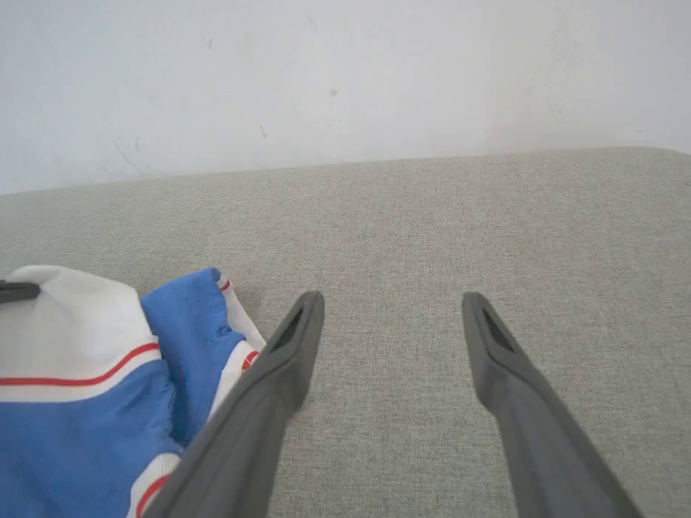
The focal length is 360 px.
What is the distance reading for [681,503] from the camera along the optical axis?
136 millimetres

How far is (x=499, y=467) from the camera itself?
0.16 metres

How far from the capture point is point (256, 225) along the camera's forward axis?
35.0cm

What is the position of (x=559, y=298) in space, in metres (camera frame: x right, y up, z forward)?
(0.141, -0.027, 0.223)

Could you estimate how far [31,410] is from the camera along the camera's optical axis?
8.84 inches

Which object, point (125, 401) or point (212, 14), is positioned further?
point (212, 14)

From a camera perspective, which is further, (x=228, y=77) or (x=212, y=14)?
(x=228, y=77)

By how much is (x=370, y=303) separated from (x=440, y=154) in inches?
14.89

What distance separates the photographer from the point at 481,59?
0.45 m

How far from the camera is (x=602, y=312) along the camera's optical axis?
8.22 inches

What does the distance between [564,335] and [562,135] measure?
1.362ft

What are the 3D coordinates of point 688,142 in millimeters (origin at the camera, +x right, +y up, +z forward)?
(503, 173, 460)

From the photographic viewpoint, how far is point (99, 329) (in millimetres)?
247

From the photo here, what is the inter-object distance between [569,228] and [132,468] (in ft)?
1.06

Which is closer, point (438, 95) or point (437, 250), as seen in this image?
point (437, 250)

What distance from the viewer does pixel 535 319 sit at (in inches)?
8.45

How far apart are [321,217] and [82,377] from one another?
203 mm
